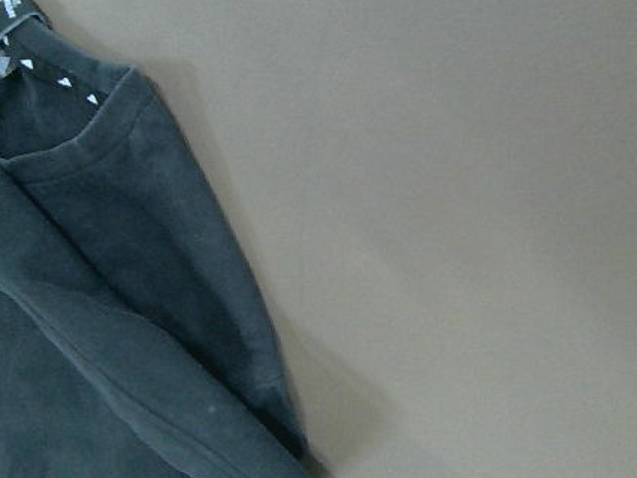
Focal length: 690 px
[request] Estimate depth: pixel (462,451). I need it in mm.
[reply] 264 mm
[request] Estimate depth: pixel (422,454). I need it in mm.
[reply] 272 mm
[request] Estimate depth: pixel (238,120). I need it in mm.
[reply] 281 mm
[request] Estimate depth: pixel (133,372). I need it in mm.
[reply] 278 mm
[request] Estimate depth: pixel (320,150). I need it in mm.
[reply] 270 mm
[request] Estimate depth: pixel (178,356). I need it in mm.
[reply] 284 mm
[request] Estimate the distance from the camera to pixel (201,424). I need it in mm.
[reply] 273 mm
